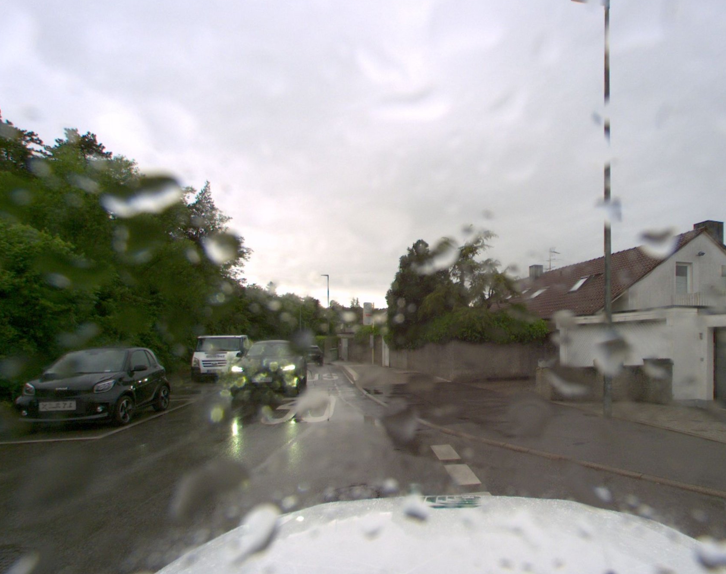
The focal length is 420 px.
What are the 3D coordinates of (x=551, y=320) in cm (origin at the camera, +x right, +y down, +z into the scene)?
(903, 150, 1863)

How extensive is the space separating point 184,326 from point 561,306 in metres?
20.9

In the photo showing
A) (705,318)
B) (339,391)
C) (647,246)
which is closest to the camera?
(705,318)

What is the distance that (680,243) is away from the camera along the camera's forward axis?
16.3m

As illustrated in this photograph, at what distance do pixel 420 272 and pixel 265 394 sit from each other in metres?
8.68

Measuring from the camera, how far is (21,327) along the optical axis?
1227 centimetres

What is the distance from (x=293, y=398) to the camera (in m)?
12.0

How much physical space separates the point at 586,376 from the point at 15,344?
14.1 m

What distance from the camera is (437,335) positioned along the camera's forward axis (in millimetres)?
15700

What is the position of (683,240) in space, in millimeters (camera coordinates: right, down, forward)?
(14134, -2139, 16495)

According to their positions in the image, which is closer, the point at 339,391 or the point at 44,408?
the point at 44,408

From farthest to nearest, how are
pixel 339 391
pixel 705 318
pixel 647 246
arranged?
pixel 647 246 → pixel 339 391 → pixel 705 318

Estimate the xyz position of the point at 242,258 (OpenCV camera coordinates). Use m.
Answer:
(-8.87, -2.01, 35.28)

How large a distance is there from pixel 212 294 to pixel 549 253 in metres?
23.2

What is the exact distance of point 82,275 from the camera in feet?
48.9

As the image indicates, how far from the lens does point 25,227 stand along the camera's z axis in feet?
44.7

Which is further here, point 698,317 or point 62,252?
point 62,252

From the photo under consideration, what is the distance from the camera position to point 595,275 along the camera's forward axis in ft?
66.3

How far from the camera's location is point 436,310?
650 inches

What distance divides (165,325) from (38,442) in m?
12.4

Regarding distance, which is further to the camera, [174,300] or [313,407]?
[174,300]

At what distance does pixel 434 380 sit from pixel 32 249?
39.0ft

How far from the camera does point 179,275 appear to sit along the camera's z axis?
982 inches
